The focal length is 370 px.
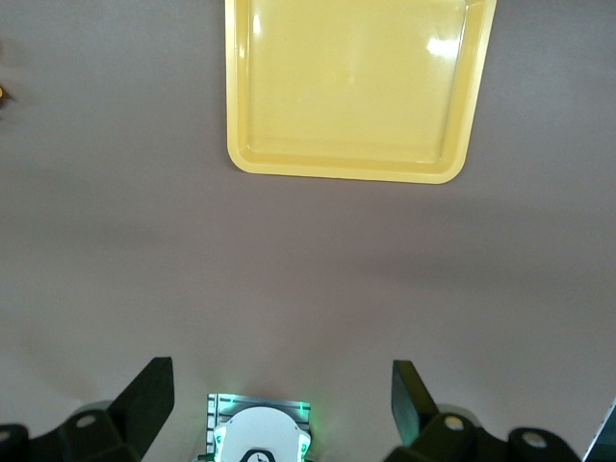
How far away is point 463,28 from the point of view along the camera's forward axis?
48.8 centimetres

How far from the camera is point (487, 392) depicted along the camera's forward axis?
0.701m

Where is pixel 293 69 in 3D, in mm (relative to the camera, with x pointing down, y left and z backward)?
(-222, 24, -506)

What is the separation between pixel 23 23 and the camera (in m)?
0.487

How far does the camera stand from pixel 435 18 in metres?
0.485

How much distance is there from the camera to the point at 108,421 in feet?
0.358

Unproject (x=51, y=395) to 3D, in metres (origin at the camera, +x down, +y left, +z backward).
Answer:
(0.312, 0.496, -0.706)

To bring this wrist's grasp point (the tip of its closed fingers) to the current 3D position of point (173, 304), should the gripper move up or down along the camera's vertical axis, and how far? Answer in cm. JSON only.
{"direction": "down", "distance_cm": 6.4}

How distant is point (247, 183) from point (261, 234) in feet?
0.274

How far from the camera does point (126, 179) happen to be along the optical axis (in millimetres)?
560

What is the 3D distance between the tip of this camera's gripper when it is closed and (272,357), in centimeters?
53.9

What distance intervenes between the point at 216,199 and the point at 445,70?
0.376 meters

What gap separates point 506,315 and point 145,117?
26.02 inches

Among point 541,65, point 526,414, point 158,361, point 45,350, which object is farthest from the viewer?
point 526,414

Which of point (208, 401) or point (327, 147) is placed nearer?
point (327, 147)

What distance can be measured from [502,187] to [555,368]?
376 mm

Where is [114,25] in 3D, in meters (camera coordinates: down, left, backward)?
(-0.274, 0.259, -0.487)

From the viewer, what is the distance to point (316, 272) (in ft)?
2.012

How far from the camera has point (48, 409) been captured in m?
0.719

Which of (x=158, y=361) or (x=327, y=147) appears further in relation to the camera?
(x=327, y=147)

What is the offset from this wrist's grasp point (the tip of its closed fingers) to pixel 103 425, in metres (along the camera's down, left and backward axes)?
(-0.004, 0.048, 0.058)

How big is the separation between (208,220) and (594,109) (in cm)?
58.6

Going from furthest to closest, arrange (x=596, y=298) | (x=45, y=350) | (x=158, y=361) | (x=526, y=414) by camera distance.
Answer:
1. (x=526, y=414)
2. (x=45, y=350)
3. (x=596, y=298)
4. (x=158, y=361)

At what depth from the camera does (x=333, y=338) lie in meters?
0.658

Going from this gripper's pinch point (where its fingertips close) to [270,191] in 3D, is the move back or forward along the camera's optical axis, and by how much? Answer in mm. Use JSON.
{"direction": "forward", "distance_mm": 402}

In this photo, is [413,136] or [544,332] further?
[544,332]

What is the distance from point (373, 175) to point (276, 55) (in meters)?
0.211
